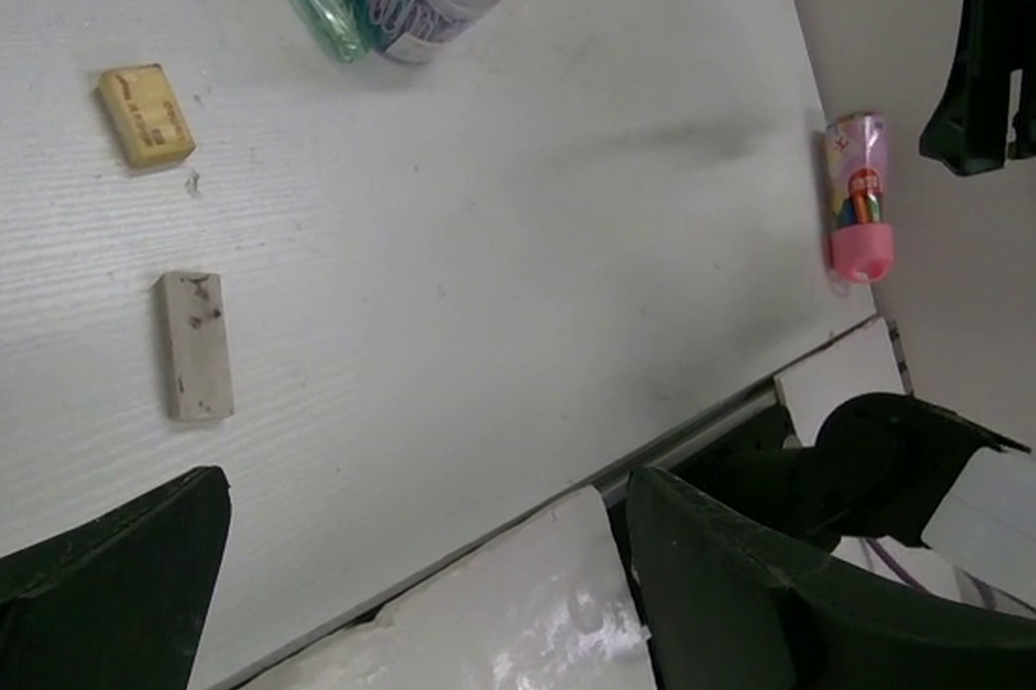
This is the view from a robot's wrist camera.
[request] For the yellow eraser at column 147, row 115 to be deleted by the crop, which half of the frame should be trimmed off, left or right?
[reply] Left.
[request] Rotate this image 180 degrees: would the grey eraser at column 197, row 344 then appear higher than the yellow eraser at column 147, row 115?
[reply] Yes.
